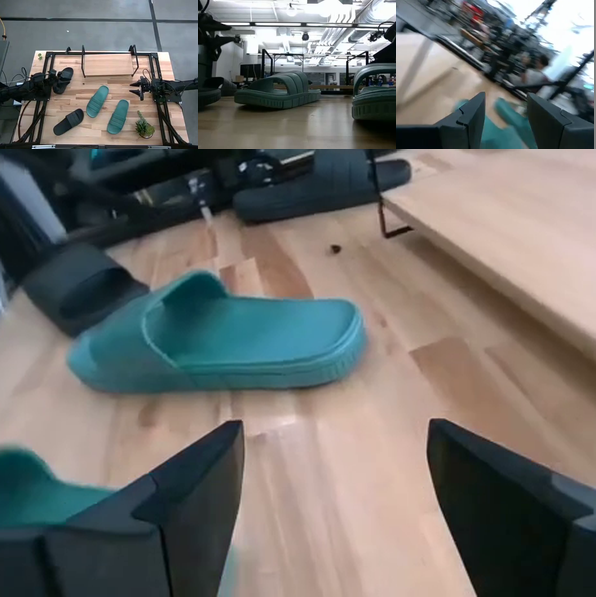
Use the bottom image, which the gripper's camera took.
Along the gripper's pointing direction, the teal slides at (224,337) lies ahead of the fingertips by 8.8 inches.
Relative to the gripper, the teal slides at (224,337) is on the left.
